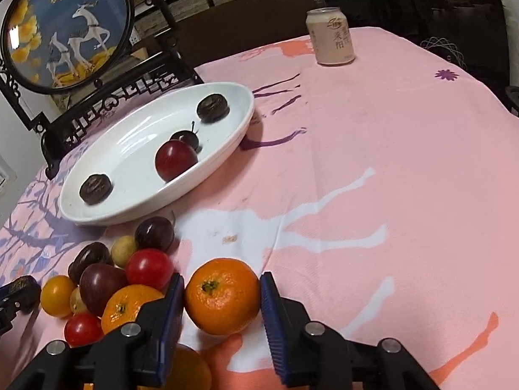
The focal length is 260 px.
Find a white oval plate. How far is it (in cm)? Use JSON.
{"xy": [122, 152], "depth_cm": 35.0}
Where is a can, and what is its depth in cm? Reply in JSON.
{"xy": [327, 24], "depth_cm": 27.7}
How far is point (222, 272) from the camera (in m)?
0.118
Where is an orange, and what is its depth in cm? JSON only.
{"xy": [223, 290], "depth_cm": 11.2}
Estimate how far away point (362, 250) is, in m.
0.133
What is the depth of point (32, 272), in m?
0.257
